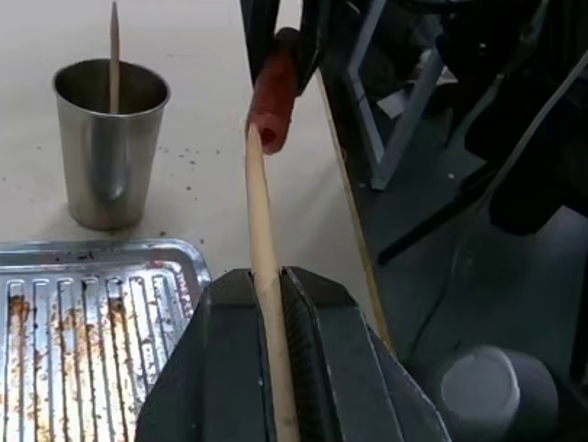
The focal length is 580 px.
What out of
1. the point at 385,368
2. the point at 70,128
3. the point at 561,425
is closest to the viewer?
the point at 385,368

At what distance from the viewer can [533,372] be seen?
0.469m

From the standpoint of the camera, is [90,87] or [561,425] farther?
[561,425]

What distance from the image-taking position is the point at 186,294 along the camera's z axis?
0.305m

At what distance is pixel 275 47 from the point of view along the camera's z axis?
232 mm

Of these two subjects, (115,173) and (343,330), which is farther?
(115,173)

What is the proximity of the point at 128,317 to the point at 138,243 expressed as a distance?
0.050 m

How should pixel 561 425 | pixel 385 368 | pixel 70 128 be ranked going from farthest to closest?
pixel 561 425
pixel 70 128
pixel 385 368

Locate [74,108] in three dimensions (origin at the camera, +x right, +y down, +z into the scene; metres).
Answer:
(-0.113, -0.058, 0.286)

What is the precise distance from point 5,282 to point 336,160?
0.268m

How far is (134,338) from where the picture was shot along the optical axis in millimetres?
275

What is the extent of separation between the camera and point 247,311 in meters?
0.076

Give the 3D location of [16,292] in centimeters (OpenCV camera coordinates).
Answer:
(-13.9, 3.6, 27.2)

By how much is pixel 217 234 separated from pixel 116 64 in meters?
0.116

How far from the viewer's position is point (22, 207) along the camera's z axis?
1.062 feet

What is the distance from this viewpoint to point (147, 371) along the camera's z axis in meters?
0.263

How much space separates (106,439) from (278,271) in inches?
6.75

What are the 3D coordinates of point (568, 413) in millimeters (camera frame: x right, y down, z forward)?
(202, 143, 443)

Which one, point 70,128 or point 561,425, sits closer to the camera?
point 70,128

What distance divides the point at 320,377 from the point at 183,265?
26.1 cm

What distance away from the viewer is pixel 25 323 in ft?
0.855

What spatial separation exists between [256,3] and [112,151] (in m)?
0.123

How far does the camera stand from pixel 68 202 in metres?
0.331
